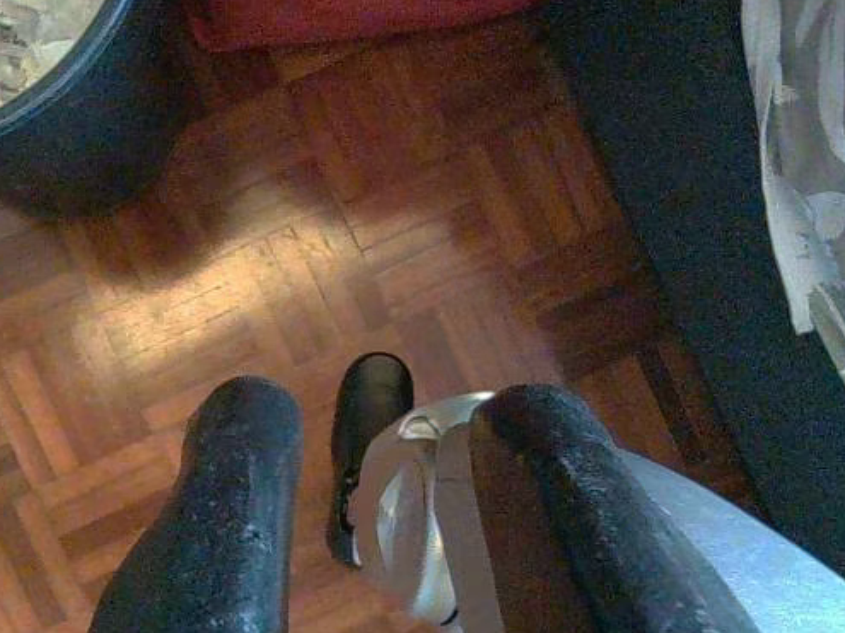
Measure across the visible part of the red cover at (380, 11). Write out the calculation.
Physical size ≈ 29.0 cm
Opposite edges: (188, 11), (514, 11)
Size in the image = 514 − 188 = 326 px
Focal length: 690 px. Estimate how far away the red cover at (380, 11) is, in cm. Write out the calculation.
Depth = focal length × physical size / size in the image = 690 × 29.0 / 326 = 61.4 cm
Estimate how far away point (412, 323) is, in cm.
64.3
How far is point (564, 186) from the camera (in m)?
0.65
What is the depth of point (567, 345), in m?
0.65
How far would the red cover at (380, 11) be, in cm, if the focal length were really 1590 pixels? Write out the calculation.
Depth = focal length × physical size / size in the image = 1590 × 29.0 / 326 = 141.4 cm
